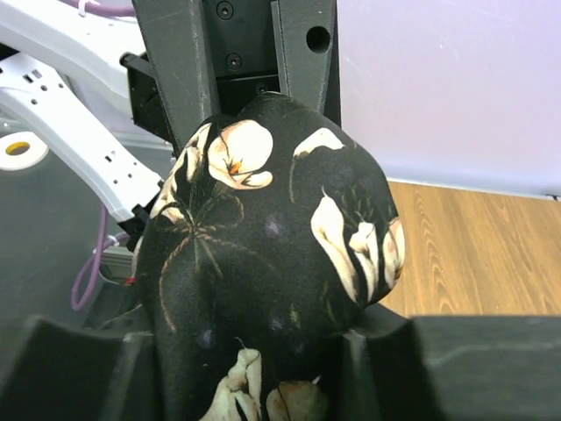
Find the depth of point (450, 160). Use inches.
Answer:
27.4 inches
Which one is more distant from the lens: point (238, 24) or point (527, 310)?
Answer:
point (527, 310)
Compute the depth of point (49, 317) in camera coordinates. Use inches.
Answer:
18.4 inches
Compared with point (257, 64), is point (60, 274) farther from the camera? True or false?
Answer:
true
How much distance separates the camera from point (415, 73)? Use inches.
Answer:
22.3 inches
